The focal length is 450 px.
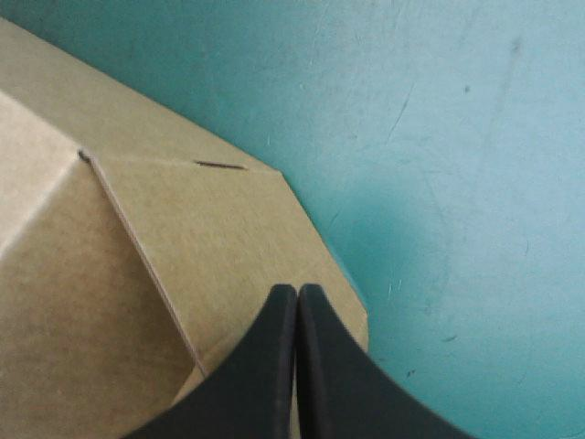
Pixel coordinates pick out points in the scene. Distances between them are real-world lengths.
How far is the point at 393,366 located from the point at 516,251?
0.340 feet

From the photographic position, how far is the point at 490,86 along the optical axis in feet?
0.901

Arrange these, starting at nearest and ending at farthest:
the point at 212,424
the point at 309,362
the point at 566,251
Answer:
the point at 212,424, the point at 309,362, the point at 566,251

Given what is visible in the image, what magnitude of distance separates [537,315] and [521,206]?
0.066 meters

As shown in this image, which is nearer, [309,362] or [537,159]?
[309,362]

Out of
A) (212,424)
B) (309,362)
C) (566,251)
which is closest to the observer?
(212,424)

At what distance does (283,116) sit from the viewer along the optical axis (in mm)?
297

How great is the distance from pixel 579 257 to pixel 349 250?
0.439ft

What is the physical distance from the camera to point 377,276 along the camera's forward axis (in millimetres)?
288

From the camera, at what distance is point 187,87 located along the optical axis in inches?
12.13

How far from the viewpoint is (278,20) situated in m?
0.297

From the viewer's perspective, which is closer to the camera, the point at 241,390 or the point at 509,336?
the point at 241,390

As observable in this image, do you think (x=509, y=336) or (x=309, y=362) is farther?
(x=509, y=336)

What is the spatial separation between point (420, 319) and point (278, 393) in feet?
0.764

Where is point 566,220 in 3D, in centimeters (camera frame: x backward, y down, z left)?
(-26.8, 1.3, -16.2)

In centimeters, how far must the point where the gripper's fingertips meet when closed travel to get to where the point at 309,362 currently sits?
3.7

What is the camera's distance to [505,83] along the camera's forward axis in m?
0.273

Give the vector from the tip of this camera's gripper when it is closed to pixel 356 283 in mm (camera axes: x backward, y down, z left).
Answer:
(-168, 22, -40)

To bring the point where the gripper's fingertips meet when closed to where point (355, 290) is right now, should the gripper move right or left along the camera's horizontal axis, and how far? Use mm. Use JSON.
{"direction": "right", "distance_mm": 40}

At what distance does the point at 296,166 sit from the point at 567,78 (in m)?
0.168

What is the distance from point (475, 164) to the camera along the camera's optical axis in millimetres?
277

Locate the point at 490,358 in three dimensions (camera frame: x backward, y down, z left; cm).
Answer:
(-27.7, 9.8, -12.1)

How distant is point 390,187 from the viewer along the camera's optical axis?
28.6 centimetres

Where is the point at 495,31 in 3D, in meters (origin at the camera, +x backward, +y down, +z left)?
(-0.274, -0.100, -0.123)

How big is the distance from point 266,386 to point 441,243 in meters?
0.229

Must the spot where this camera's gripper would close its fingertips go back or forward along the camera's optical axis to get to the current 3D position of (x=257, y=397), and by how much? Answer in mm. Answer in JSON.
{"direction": "back", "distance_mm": 53}

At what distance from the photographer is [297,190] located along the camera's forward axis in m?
0.296
